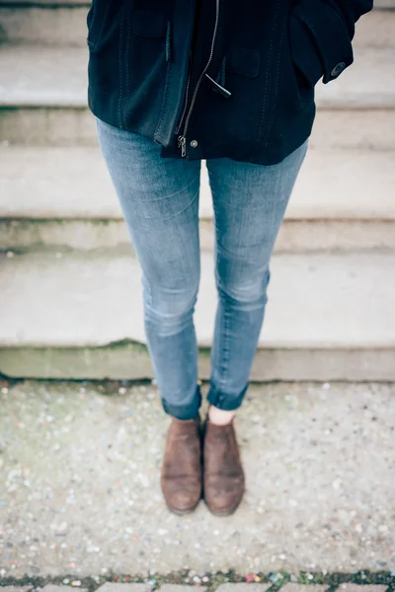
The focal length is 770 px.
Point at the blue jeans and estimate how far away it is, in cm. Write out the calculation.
Pixel: (180, 259)
Edge pixels: (189, 161), (218, 407)
Size in pixels = sqrt((218 - 189)^2 + (407 - 161)^2) = 248 px
Physical size: about 49.0 cm
Distance = focal length * physical size / size in pixels = 770 * 49.0 / 248 = 152.1 cm
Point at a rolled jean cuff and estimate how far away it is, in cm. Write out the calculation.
Pixel: (185, 407)
Edge pixels: (165, 411), (200, 403)
Size in pixels = sqrt((200 - 165)^2 + (411 - 403)^2) = 36 px
Physical size: about 8.8 cm
Distance = focal length * physical size / size in pixels = 770 * 8.8 / 36 = 188.2 cm
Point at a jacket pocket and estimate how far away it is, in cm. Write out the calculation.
Pixel: (303, 53)
Edge pixels: (292, 14), (312, 86)
Size in pixels = sqrt((312 - 292)^2 + (86 - 14)^2) = 75 px
Physical size: about 12.5 cm
Distance = focal length * physical size / size in pixels = 770 * 12.5 / 75 = 128.3 cm
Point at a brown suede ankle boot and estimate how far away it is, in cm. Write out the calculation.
Pixel: (182, 466)
Edge pixels: (180, 514), (185, 420)
Size in pixels = sqrt((185 - 180)^2 + (514 - 420)^2) = 94 px
Physical size: about 23.1 cm
Distance = focal length * physical size / size in pixels = 770 * 23.1 / 94 = 189.2 cm
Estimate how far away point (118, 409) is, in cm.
211.8
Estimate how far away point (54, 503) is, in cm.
191.8
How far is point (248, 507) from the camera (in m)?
1.904
